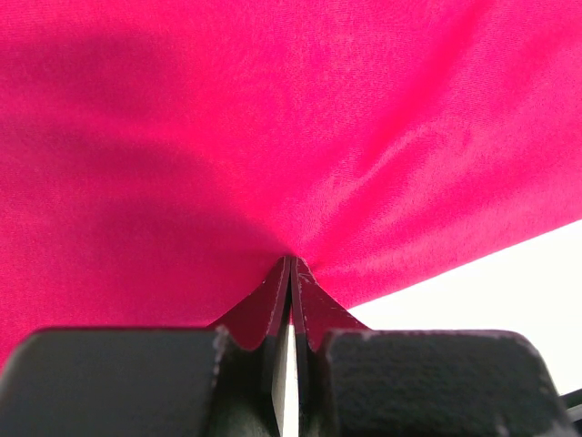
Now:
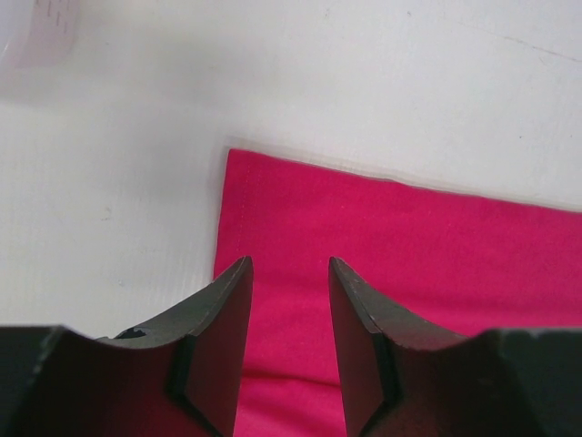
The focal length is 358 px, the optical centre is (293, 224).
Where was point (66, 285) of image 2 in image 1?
out of view
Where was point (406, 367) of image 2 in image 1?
on the gripper
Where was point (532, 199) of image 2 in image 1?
out of view
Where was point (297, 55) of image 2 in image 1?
out of view
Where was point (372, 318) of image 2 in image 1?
on the gripper
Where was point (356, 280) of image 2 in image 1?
on the gripper
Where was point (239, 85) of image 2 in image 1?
out of view
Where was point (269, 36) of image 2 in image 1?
out of view
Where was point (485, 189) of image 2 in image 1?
out of view
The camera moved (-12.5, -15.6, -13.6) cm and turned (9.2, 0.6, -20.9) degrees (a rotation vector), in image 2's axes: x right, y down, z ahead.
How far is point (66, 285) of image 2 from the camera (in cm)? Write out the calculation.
In image 1: out of view, so can't triangulate
Depth by eye ≈ 21.9 cm
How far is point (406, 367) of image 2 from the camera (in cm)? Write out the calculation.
In image 1: it moves with the camera, so can't triangulate
Depth by eye ≈ 4.9 cm
